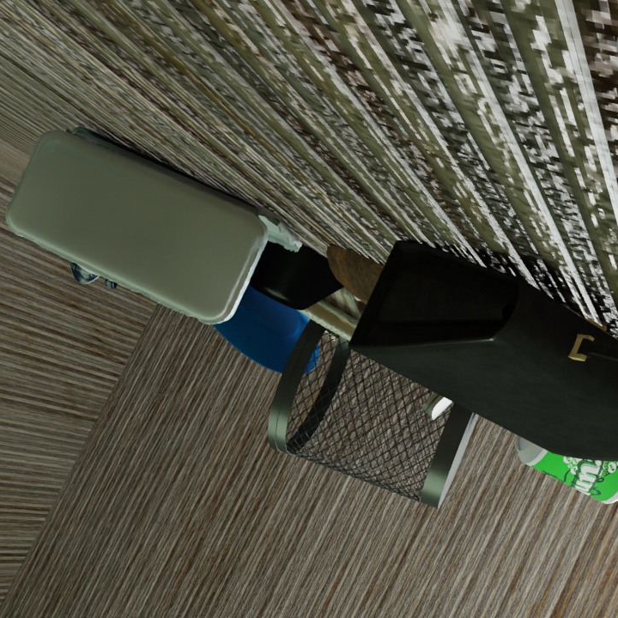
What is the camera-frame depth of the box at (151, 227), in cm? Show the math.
Edge pixels: (41, 136), (295, 250)
Actual size parallel to the image plane ~ 22.7 cm
Size in pixels = sqrt((295 - 41)**2 + (250 - 136)**2) = 278 px
Focal length ~ 790 px
Depth = focal length * actual size / size in pixels = 790 * 22.7 / 278 = 64.5 cm
